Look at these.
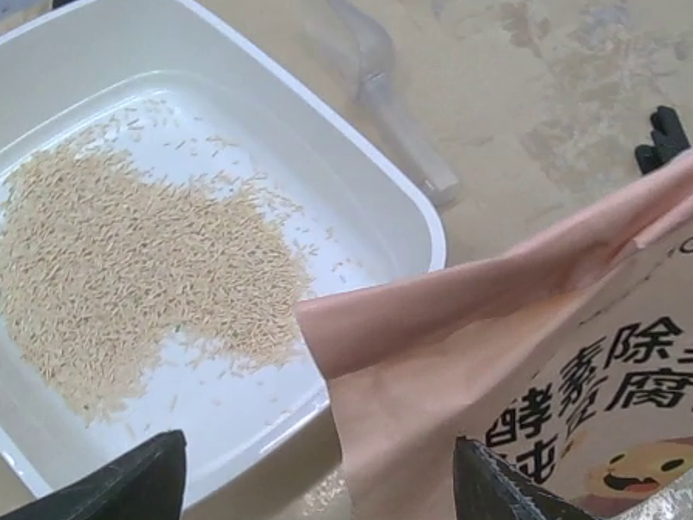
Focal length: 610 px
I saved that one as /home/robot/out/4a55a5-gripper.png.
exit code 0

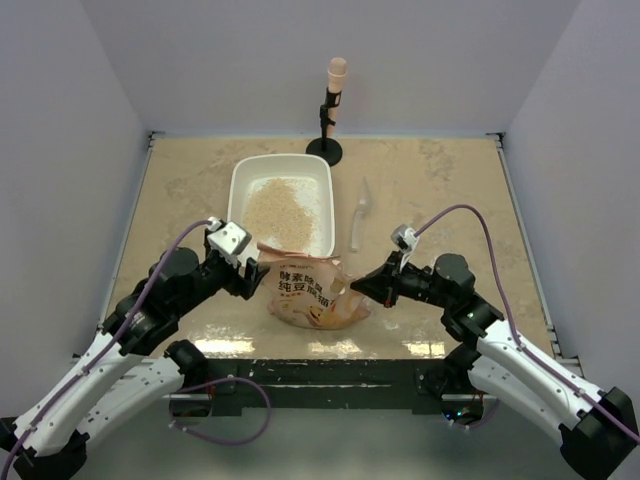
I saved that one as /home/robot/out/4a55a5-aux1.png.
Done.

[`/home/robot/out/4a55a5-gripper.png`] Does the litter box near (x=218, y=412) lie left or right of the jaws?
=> Left.
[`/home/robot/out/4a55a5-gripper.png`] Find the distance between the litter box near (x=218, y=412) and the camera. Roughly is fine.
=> The depth is 39 cm.
